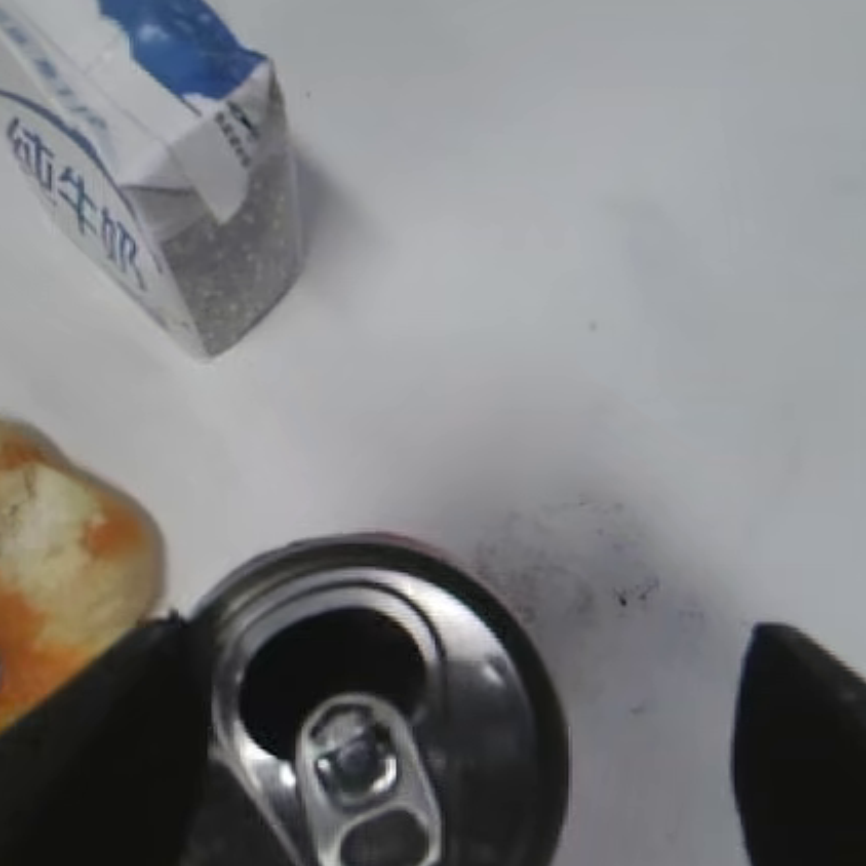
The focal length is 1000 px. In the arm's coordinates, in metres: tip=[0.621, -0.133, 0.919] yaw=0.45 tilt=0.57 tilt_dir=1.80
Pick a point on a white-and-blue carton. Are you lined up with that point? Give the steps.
White-and-blue carton: pixel (136, 156)
Where the gripper would land: (457, 704)
Offset right in the image ≈ -0.053 m
Offset up in the image ≈ 0.095 m
Image right, in the arm's axes = (cos(yaw), sin(yaw)) = (cos(0.45), sin(0.45)) = (0.900, 0.435)
Image up, in the arm's axes = (-sin(yaw), cos(yaw)) = (-0.435, 0.900)
Move = offset right · image right + offset up · image up = -0.053 · (0.900, 0.435) + 0.095 · (-0.435, 0.900) = (-0.089, 0.062) m
Goal = tip + move = (0.621, -0.133) + (-0.089, 0.062) = (0.532, -0.071) m
Distance to move = √((-0.089)² + 0.062²) = 0.108 m
Lined up (within 0.02 m)? 0.108 ≥ 0.02, so no
